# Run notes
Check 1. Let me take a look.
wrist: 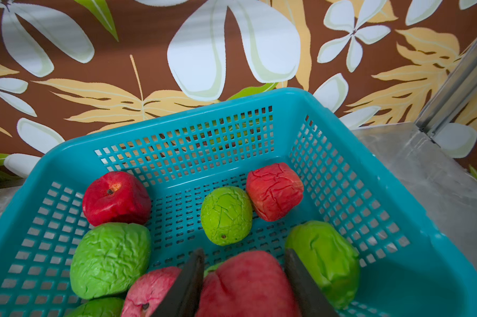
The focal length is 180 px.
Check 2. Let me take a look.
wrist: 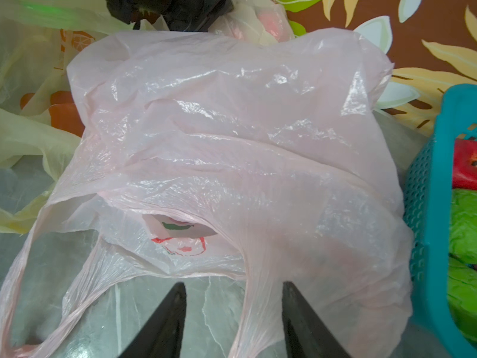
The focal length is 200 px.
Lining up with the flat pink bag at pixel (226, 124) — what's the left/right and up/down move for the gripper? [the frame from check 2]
6 mm left, then 53 mm up
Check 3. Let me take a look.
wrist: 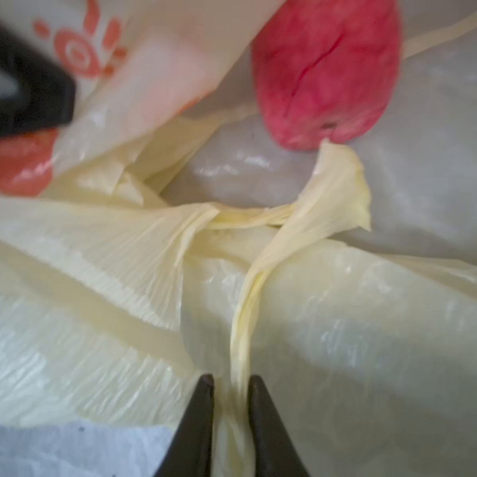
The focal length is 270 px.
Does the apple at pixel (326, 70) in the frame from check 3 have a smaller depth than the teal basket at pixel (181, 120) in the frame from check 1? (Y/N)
Y
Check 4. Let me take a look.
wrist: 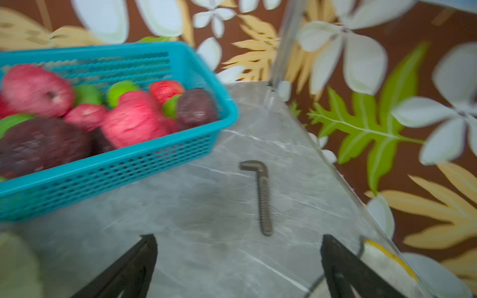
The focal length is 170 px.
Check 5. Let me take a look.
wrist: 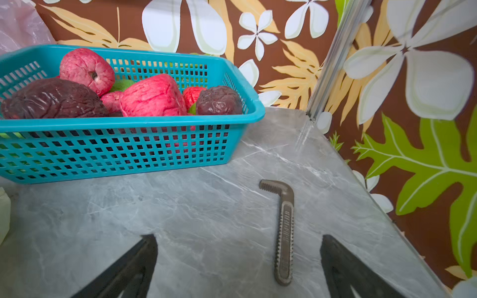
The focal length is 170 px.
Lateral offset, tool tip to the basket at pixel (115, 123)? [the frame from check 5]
118 mm left
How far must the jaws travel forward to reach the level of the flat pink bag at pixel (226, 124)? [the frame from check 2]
roughly 98 mm
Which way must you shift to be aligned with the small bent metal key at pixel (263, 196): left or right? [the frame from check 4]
right
